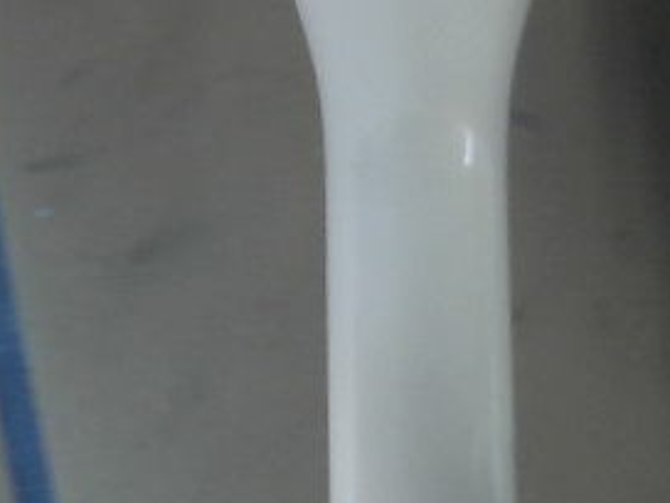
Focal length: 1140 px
Prompt: Let me check the distance from the point at <38, 297> to the point at <190, 319>. Use inches.
Response: ~1.4 inches

Prompt: Let me check the distance from the point at <235, 380> to the point at <656, 279>. Use inches.
Response: ~4.1 inches

Prompt: Let me check the distance from the point at <666, 413> to the point at <45, 346>. Use inches.
Response: ~6.1 inches

Prompt: How much distance separates the camera from the point at <45, 346>? Use inches.
Response: ~10.9 inches

Prompt: Estimate the camera's range to the point at <656, 279>. Use inches.
Response: ~10.8 inches

Prompt: depth of the point at <55, 223>
Use inches.
Response: ~10.6 inches

Prompt: Along the viewing direction, how far away is the point at <38, 297>? Use inches.
Response: ~10.8 inches

Prompt: Find the distance between the point at <666, 413> and the camera. Use inches.
Response: ~11.2 inches

